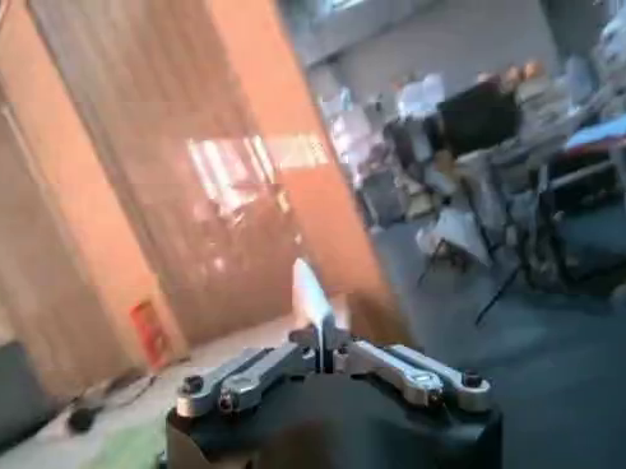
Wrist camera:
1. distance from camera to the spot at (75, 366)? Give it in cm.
152.4 cm
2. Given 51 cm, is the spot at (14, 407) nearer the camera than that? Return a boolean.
false
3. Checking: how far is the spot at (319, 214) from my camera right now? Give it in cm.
122.1 cm
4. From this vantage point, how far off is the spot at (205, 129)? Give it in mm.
1379 mm
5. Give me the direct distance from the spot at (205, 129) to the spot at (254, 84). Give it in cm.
25.2 cm
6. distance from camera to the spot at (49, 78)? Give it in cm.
137.7 cm
